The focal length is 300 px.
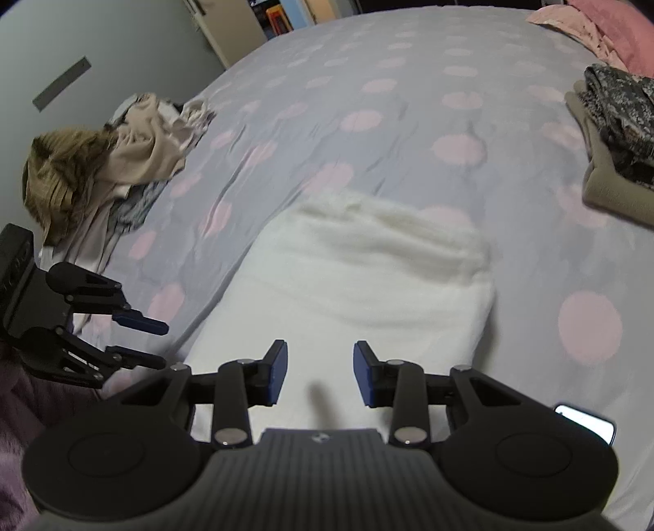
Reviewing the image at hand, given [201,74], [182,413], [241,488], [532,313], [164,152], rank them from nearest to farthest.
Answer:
[241,488]
[182,413]
[532,313]
[164,152]
[201,74]

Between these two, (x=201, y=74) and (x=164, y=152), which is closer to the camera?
(x=164, y=152)

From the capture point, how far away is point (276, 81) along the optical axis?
72.2 centimetres

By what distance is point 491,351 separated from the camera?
0.705 feet

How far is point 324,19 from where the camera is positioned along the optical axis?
239.0 centimetres

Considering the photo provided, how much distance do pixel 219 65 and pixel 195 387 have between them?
7.567 ft

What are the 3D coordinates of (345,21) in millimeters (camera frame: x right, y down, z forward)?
(99, -1133, 1005)

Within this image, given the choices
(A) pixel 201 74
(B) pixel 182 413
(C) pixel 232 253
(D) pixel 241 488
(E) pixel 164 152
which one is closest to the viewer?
(D) pixel 241 488

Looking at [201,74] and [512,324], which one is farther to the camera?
[201,74]

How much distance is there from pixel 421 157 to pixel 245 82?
0.780 metres

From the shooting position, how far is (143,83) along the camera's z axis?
4.266 ft

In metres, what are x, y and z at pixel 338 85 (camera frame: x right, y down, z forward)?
(0.033, -0.415, 0.572)

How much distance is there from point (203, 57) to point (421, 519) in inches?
90.31

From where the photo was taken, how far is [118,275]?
470 mm

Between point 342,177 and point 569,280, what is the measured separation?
11.72 inches

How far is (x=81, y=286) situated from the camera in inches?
9.13

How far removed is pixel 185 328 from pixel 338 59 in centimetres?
77.8

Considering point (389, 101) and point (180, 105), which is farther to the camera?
point (180, 105)

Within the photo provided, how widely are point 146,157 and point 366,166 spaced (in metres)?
0.489

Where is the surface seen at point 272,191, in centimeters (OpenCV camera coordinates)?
(-7.4, -12.0, 42.0)

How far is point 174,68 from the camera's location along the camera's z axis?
1.422 m

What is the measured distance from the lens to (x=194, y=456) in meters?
0.048

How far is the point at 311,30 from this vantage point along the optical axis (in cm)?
107.8
